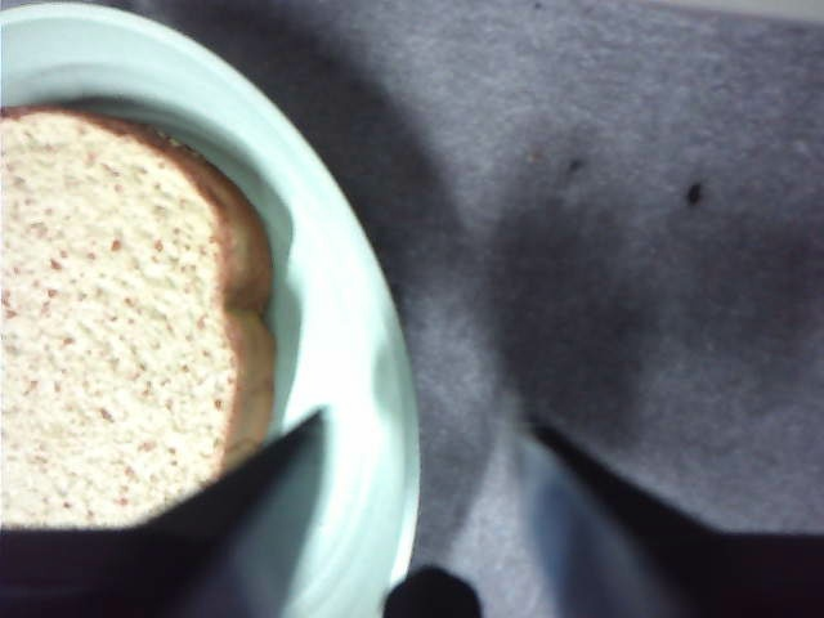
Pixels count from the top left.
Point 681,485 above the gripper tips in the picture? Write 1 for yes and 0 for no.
0
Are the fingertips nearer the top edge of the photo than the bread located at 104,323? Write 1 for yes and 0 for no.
0
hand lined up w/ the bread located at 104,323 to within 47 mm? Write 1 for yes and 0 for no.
0
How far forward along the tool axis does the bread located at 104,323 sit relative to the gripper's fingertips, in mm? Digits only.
25
